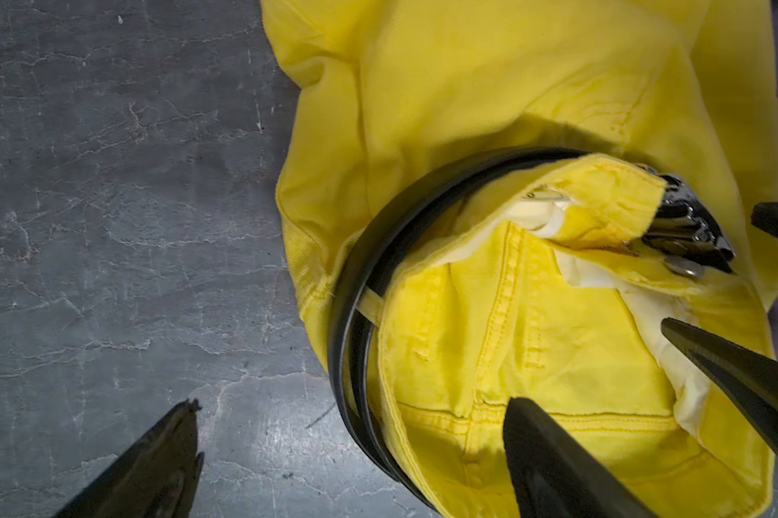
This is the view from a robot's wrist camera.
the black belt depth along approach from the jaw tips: 0.091 meters
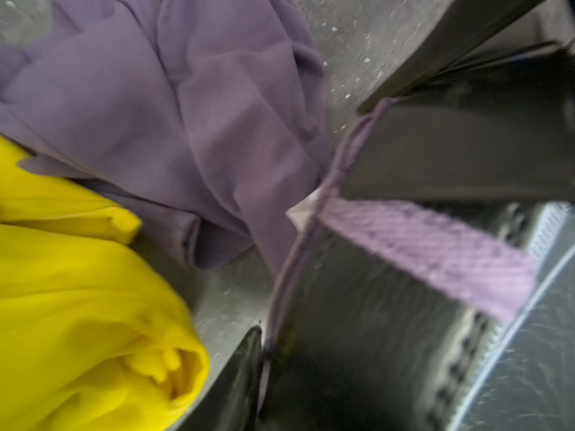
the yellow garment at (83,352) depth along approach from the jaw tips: 0.027 meters
